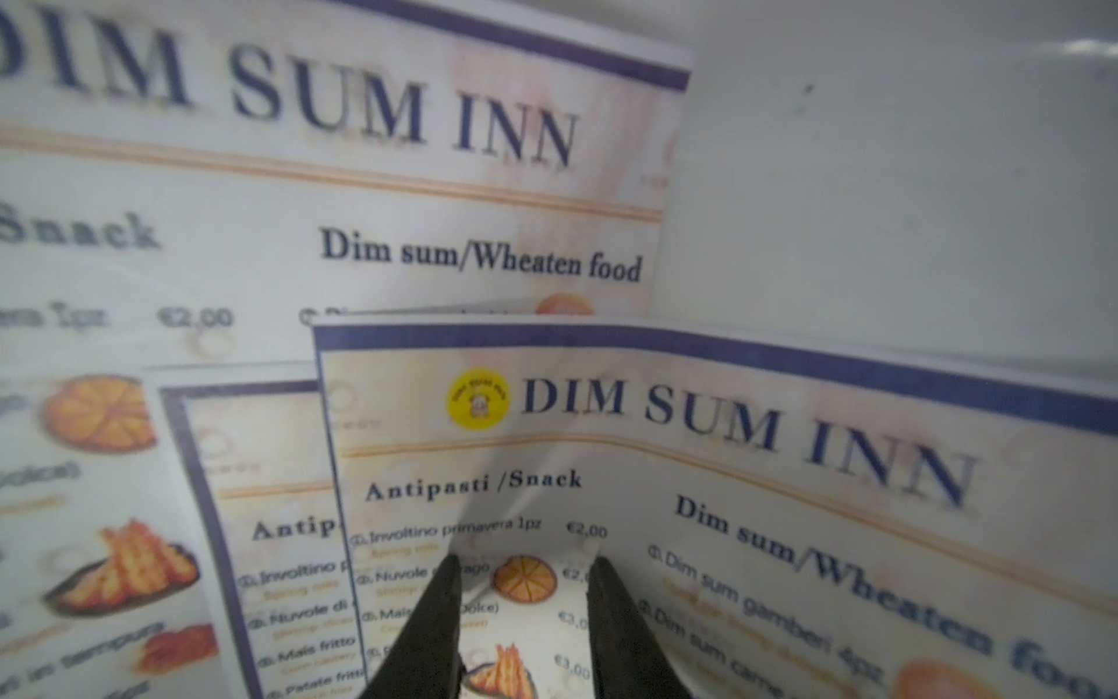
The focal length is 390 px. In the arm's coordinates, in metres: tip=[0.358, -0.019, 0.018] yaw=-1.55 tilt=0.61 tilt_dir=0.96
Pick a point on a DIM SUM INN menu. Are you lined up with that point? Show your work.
DIM SUM INN menu: at (852, 518)
Where the gripper would land if lowered straight down: (541, 574)
Error right in the image: about 0.058 m
Error up in the image: about 0.029 m
Image right, in the arm's axes = (cos(yaw), sin(yaw)) = (cos(-1.55), sin(-1.55)) = (0.021, -1.000)
Image up, in the arm's axes = (-sin(yaw), cos(yaw)) = (1.000, 0.021)
Move = error right * image right + error up * image up = 0.058 * (0.021, -1.000) + 0.029 * (1.000, 0.021) = (0.030, -0.057) m
Goal = tip + move = (0.358, -0.019) + (0.030, -0.057) = (0.388, -0.076) m
Distance to move = sqrt(0.030^2 + (-0.057)^2) = 0.064 m
Lined up (within 0.02 m)? 0.064 >= 0.02, so no
